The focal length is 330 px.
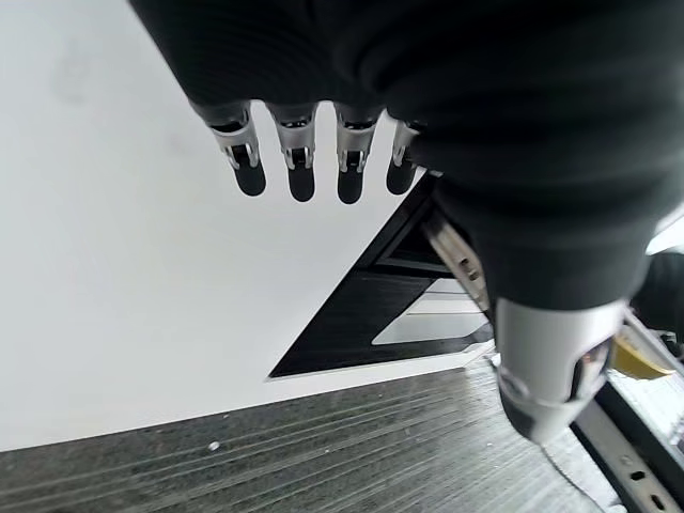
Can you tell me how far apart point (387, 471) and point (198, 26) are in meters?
0.73

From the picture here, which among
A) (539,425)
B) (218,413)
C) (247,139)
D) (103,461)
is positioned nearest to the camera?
(539,425)

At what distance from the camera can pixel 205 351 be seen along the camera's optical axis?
40.4 cm

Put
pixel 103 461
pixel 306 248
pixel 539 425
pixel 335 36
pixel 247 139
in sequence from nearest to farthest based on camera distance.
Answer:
pixel 335 36
pixel 539 425
pixel 247 139
pixel 306 248
pixel 103 461

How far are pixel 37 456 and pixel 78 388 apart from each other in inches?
5.32

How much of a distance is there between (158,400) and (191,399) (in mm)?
46

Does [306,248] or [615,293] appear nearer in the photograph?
[615,293]

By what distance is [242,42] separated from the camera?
0.07 metres

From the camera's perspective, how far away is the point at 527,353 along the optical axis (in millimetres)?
81

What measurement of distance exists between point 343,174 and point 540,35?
0.13 meters

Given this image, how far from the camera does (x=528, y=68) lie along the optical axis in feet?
0.15

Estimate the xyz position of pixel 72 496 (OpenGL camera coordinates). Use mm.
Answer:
(-333, -265, -393)

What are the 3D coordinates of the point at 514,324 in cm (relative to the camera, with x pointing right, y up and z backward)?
(3.9, -1.1, -7.8)

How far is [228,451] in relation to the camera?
1.699ft

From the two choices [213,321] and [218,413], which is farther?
[218,413]

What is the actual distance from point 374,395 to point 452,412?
0.24 meters

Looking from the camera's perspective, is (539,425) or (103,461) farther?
(103,461)

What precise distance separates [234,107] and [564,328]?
4.06 inches

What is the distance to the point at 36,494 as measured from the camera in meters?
0.38

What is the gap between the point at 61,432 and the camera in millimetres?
408

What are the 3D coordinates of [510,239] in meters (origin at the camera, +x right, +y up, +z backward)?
(0.031, 0.007, -0.064)

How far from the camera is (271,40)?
6.7 cm

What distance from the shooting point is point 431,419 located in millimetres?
798
